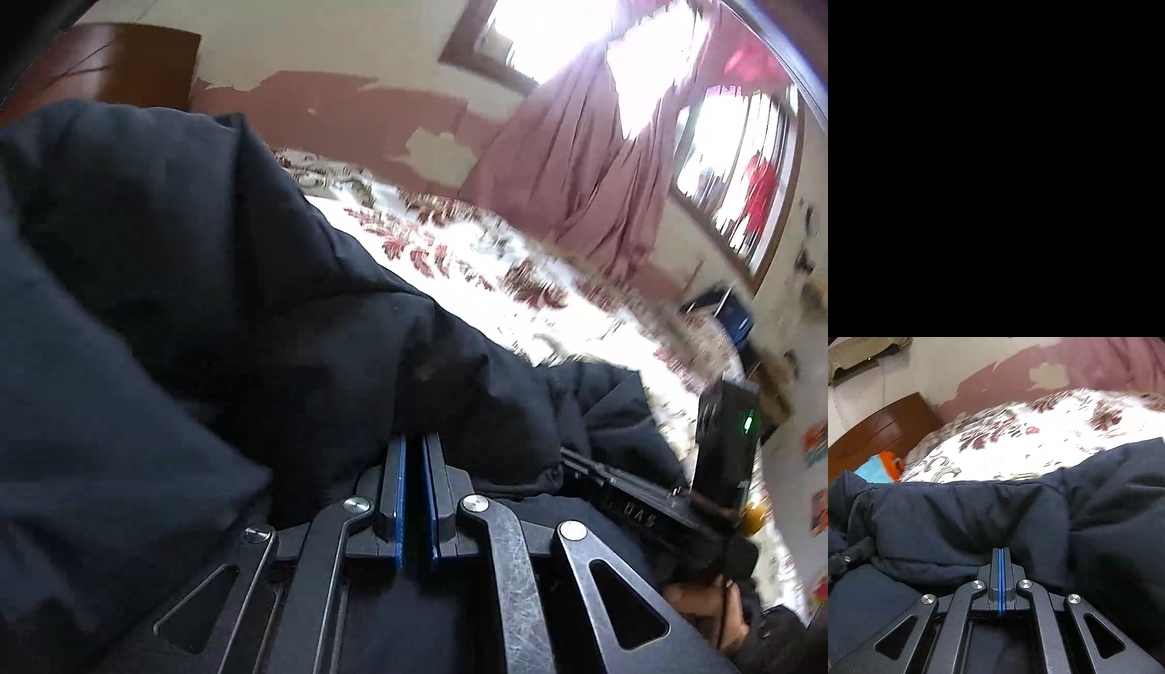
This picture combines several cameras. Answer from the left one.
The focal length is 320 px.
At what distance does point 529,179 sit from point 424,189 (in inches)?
12.59

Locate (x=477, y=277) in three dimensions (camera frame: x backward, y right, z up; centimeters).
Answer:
(-34.0, 7.7, 9.2)

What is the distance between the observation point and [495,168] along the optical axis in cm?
79.3

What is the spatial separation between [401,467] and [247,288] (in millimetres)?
72

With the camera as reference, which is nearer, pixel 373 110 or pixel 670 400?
pixel 670 400

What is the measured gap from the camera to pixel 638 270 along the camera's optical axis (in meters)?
0.895

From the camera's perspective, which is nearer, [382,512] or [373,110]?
[382,512]

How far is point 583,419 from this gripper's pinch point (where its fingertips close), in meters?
0.177

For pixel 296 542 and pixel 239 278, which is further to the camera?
pixel 239 278

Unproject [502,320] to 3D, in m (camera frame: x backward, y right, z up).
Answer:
(-0.318, 0.098, 0.042)

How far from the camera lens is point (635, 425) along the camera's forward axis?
21.7cm

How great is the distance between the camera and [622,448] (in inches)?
7.92

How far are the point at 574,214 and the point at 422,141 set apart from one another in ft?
1.680

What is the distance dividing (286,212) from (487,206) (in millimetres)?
923

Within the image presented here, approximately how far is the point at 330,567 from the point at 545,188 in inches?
39.48

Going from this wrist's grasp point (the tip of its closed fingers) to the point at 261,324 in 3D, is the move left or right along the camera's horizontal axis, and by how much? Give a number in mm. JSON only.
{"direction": "left", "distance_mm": 45}

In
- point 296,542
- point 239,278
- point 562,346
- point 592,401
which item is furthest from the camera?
point 562,346

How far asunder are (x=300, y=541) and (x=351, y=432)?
37 mm

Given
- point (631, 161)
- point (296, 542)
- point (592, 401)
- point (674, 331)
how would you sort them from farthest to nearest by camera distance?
point (674, 331) > point (631, 161) > point (592, 401) > point (296, 542)

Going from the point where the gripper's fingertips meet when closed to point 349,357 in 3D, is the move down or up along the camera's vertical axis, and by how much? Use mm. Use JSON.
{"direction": "up", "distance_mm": 36}

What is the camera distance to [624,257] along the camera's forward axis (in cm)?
84.1

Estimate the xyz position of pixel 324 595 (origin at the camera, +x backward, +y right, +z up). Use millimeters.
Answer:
(-45, -15, -43)

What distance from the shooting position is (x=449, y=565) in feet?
0.203

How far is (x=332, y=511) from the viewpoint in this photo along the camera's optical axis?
7.1 centimetres

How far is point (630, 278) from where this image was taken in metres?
0.911

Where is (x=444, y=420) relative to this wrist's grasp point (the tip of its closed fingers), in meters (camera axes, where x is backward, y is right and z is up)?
(0.017, 0.014, 0.013)

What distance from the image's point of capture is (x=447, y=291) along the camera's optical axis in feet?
0.943
